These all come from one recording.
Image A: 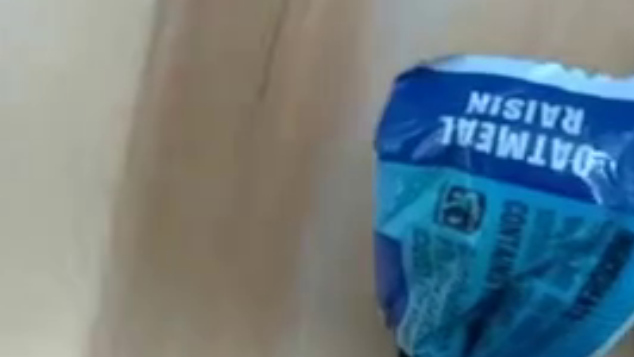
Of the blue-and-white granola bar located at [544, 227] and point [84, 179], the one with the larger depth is point [84, 179].
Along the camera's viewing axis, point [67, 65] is ninety-six millimetres out.
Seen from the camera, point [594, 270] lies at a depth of seventy-five millimetres.
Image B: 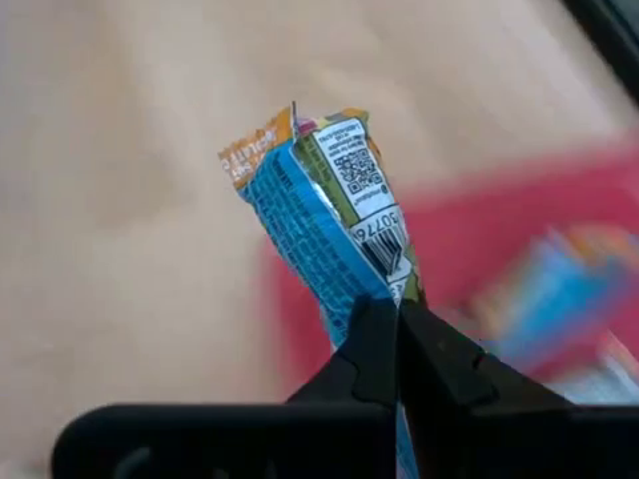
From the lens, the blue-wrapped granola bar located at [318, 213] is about one hundred seven millimetres away.
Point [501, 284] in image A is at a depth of seventy-eight millimetres.
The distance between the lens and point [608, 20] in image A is one hundred five millimetres.
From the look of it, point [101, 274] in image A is one hundred four millimetres from the camera.
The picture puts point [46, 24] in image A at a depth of ninety-five millimetres.
